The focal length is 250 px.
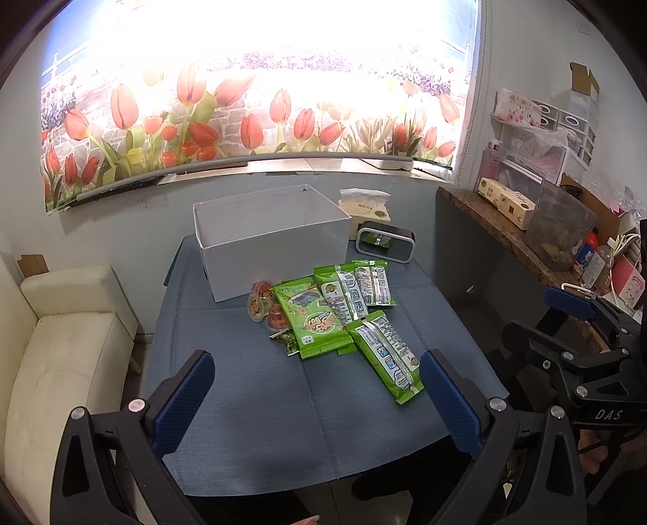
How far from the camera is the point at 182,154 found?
526 mm

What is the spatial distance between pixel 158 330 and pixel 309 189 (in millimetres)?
469

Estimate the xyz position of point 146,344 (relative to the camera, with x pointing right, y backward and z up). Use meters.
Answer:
(-0.829, -0.953, -0.312)

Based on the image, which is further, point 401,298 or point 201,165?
point 201,165

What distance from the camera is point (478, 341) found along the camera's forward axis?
3.743 ft

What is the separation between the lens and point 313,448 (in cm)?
25.9

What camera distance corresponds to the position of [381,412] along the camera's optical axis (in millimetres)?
302

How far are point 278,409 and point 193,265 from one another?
14.76 inches

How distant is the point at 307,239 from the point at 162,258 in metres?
0.58

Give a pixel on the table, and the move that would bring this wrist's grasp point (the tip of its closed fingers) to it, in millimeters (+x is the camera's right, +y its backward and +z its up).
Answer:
(259, 412), offset (-79, -159, -142)

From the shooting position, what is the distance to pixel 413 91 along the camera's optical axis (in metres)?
0.58

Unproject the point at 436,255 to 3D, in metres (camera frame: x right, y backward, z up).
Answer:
(0.528, -1.031, 0.105)

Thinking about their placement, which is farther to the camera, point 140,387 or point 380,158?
point 140,387

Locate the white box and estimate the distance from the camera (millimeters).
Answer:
(275, 259), 442 millimeters

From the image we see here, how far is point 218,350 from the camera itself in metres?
0.36

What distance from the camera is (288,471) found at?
0.23 meters

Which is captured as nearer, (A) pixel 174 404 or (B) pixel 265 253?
(A) pixel 174 404

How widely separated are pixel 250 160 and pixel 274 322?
1.510 ft

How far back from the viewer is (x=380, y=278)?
49.5cm
